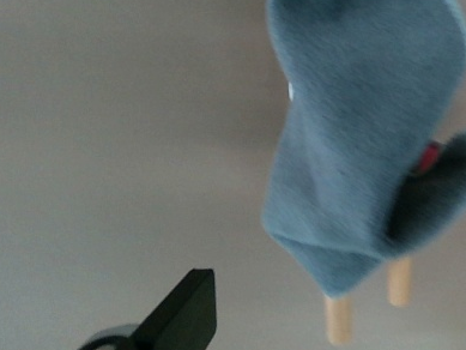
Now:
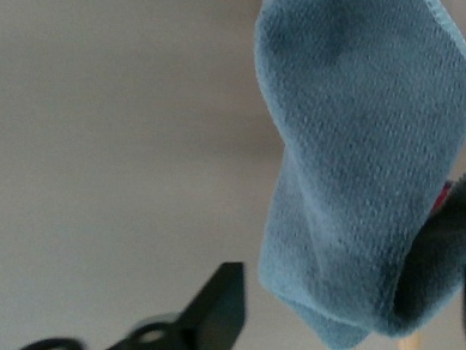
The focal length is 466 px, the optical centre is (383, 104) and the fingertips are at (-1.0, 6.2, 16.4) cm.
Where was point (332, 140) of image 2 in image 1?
[335, 84]
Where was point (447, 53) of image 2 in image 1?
[441, 14]
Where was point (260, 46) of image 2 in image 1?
[272, 1]
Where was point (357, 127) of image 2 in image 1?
[359, 74]
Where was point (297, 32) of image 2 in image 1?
out of view
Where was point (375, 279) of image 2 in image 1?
[371, 204]
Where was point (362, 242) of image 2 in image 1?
[360, 172]
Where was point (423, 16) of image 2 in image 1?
out of view
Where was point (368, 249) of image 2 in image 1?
[365, 178]
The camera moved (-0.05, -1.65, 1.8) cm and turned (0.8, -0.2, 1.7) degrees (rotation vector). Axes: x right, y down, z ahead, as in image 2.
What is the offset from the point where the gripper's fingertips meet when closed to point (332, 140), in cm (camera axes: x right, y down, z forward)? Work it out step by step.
In image 1: (335, 84)
Lens distortion: small
Without the rotation = (335, 84) rotated by (-0.8, 0.2, -1.7) degrees = (336, 92)
Disparity in y = 92 - 140 = -48 px
Pixels from centre = 92 - 104 = -12 px
Depth = (focal length * move down - pixels from centre * move ahead) / disparity = (466 * (-1.65) - (-12) * 1.8) / (-48) = (-768.9 - (-21.6)) / (-48) = -747.3 / (-48) = 15.6 cm
Right of the camera = (x - centre x) * depth / focal length = (332 - 383) * 15.6 / 466 = -1.7 cm
Down from the camera = (y - centre y) * depth / focal length = (140 - 104) * 15.6 / 466 = 1.2 cm
Offset = (right, down, depth) - fingertips = (-1.7, 1.2, 15.6) - (-1.0, 6.2, 16.4) = (-0.7, -5.0, -0.8) cm
Is that point where the fingertips would close? no
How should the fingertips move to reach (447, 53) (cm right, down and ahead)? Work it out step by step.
In image 1: (441, 14)
Lens distortion: small
Without the rotation = (441, 14) rotated by (-0.8, 0.2, -1.7) degrees = (440, 19)
Disparity in y = 19 - 53 = -34 px
Pixels from centre = 19 - 104 = -85 px
Depth = (focal length * move down - pixels from centre * move ahead) / disparity = (466 * (-1.65) - (-85) * 1.8) / (-34) = (-768.9 - (-153)) / (-34) = -615.9 / (-34) = 18.1 cm
Right of the camera = (x - centre x) * depth / focal length = (447 - 383) * 18.1 / 466 = 2.5 cm
Down from the camera = (y - centre y) * depth / focal length = (53 - 104) * 18.1 / 466 = -2.0 cm
Offset = (right, down, depth) - fingertips = (2.5, -2.0, 18.1) - (-1.0, 6.2, 16.4) = (3.5, -8.2, 1.7) cm
Is that point where the fingertips would close? no
